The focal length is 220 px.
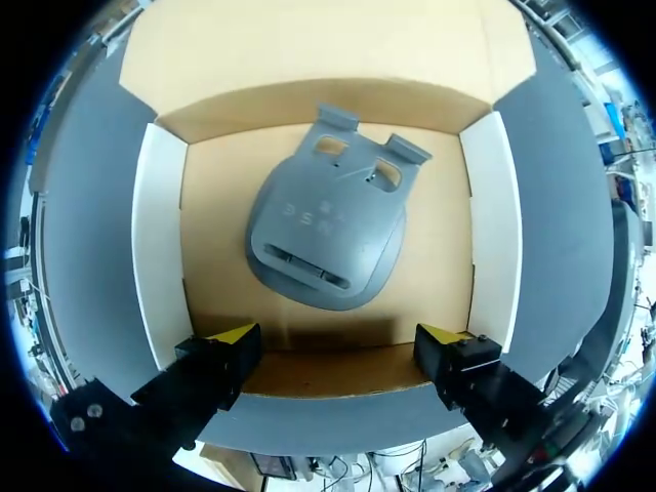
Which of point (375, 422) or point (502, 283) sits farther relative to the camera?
point (375, 422)

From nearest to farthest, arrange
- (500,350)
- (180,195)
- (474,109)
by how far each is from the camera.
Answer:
1. (500,350)
2. (474,109)
3. (180,195)

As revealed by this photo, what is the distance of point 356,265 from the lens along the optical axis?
10.0 centimetres

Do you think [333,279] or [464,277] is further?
[464,277]

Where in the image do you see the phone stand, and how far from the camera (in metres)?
(326,241), 0.098 metres

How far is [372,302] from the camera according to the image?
122 mm

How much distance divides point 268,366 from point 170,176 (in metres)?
0.126

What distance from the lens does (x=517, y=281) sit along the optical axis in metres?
0.089

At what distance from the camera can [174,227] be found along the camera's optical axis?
0.106 m

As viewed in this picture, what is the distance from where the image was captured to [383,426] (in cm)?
13.0

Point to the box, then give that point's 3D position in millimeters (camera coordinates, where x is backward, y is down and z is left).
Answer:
(165,246), at (-97, -4, 101)

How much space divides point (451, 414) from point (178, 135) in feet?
0.994

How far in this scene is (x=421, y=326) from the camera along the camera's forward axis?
3.92 inches

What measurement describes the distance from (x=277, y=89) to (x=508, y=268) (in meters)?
0.154

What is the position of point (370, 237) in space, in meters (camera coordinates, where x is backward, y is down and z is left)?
(-0.099, -0.008, -0.015)

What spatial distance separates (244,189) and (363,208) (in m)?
0.071

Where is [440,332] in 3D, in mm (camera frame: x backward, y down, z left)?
(-89, 37, -48)

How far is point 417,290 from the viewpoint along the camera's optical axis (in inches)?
4.85

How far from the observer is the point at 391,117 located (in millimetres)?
107
